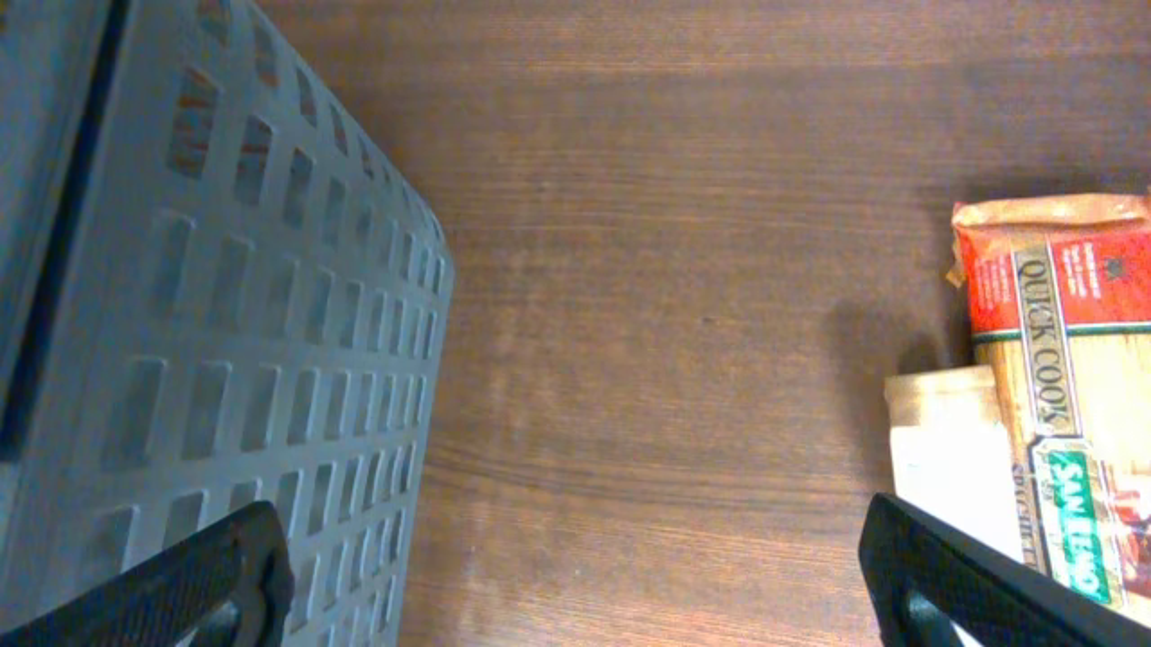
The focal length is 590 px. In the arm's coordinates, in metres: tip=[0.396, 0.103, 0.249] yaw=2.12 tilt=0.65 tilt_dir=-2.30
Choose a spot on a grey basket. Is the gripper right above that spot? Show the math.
Grey basket: at (229, 367)
Spot straight below the gripper: (668, 451)
Error right in the picture ≈ -0.116 m
Error up in the picture ≈ 0.033 m
Picture right, in the arm's axes = (cos(yaw), sin(yaw)) = (cos(2.12), sin(2.12)) = (-0.522, 0.853)
Picture up, in the arm's axes = (-sin(yaw), cos(yaw)) = (-0.853, -0.522)
Move = error right · picture right + error up · picture up = -0.116 · (-0.522, 0.853) + 0.033 · (-0.853, -0.522) = (0.032, -0.116) m
Goal = tip + move = (0.396, 0.103) + (0.032, -0.116) = (0.428, -0.013) m
Distance to move = √(0.032² + (-0.116)²) = 0.120 m
Lined up (within 0.02 m)? 0.120 ≥ 0.02, so no
